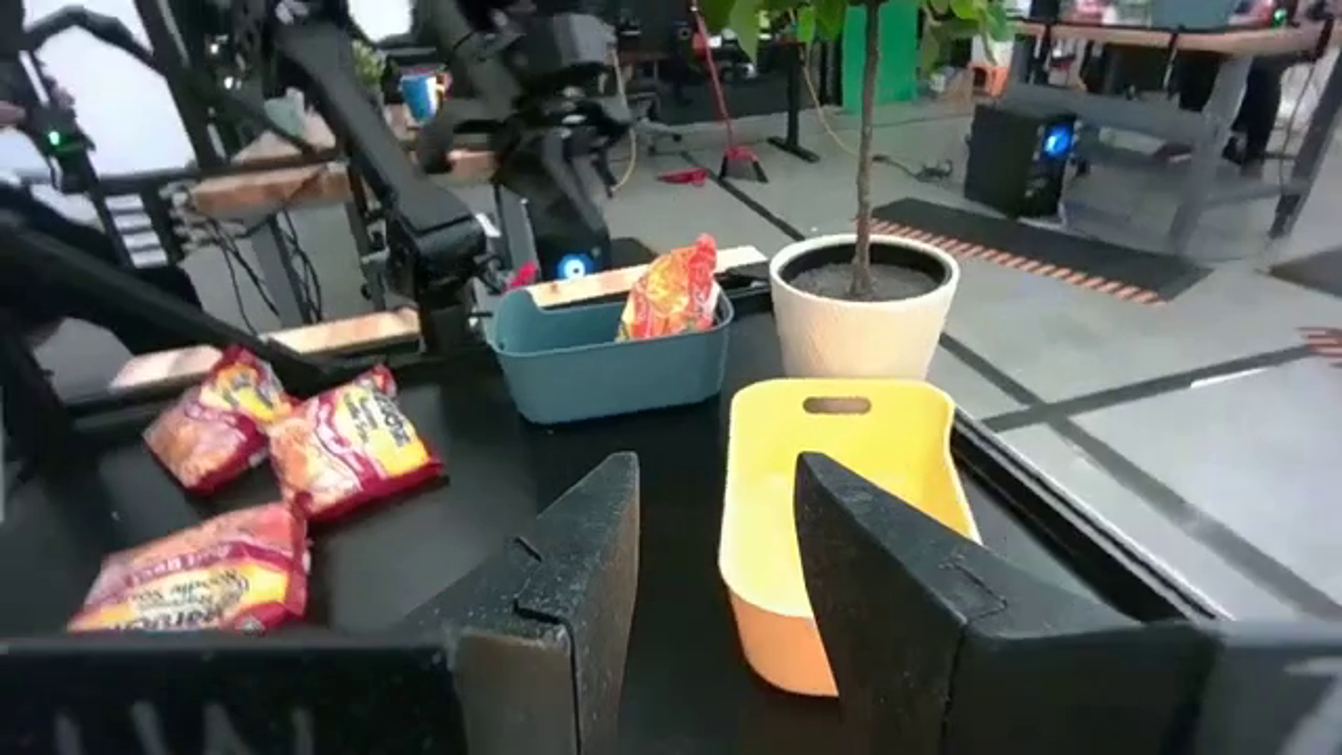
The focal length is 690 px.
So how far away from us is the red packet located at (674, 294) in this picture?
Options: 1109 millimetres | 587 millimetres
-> 587 millimetres
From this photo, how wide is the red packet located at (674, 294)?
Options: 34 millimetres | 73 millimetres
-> 73 millimetres
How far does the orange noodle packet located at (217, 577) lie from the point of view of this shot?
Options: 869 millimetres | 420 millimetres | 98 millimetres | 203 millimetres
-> 420 millimetres
